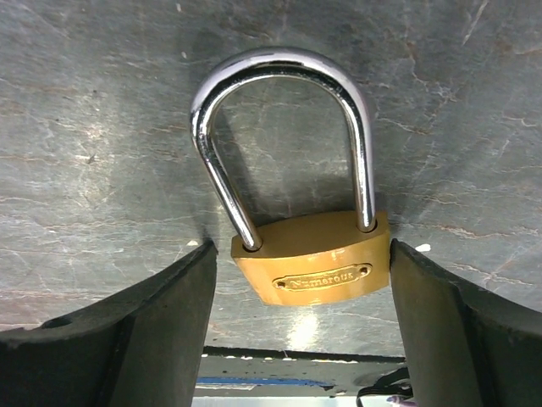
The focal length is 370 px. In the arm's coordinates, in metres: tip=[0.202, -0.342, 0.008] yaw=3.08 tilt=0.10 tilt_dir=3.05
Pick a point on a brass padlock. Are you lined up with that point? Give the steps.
Brass padlock: pixel (312, 259)
Where the gripper would land: (302, 250)
Error right in the picture ≈ 0.003 m
Error up in the picture ≈ 0.016 m, ignoring height (the point only appears below the landing spot because of the viewpoint)
Picture right, in the arm's axes = (cos(yaw), sin(yaw)) = (cos(3.08), sin(3.08)) = (-0.998, 0.062)
Picture up, in the arm's axes = (-sin(yaw), cos(yaw)) = (-0.062, -0.998)
Move = error right × picture right + error up × picture up = 0.003 × (-0.998, 0.062) + 0.016 × (-0.062, -0.998) = (-0.004, -0.016) m
New position = tip + move = (0.202, -0.342) + (-0.004, -0.016) = (0.198, -0.358) m
Distance to move = √((-0.004)² + (-0.016)²) = 0.016 m
Lined up (within 0.02 m)? 0.016 < 0.02, so yes
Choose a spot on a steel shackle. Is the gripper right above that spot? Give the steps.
Steel shackle: pixel (257, 64)
Where the gripper would land: (302, 250)
Error right in the picture ≈ -0.009 m
Error up in the picture ≈ 0.084 m
Picture right, in the arm's axes = (cos(yaw), sin(yaw)) = (cos(3.08), sin(3.08)) = (-0.998, 0.062)
Picture up, in the arm's axes = (-sin(yaw), cos(yaw)) = (-0.062, -0.998)
Move = error right × picture right + error up × picture up = -0.009 × (-0.998, 0.062) + 0.084 × (-0.062, -0.998) = (0.004, -0.084) m
New position = tip + move = (0.202, -0.342) + (0.004, -0.084) = (0.206, -0.426) m
Distance to move = √(0.004² + (-0.084)²) = 0.084 m
Lined up (within 0.02 m)? 0.084 ≥ 0.02, so no
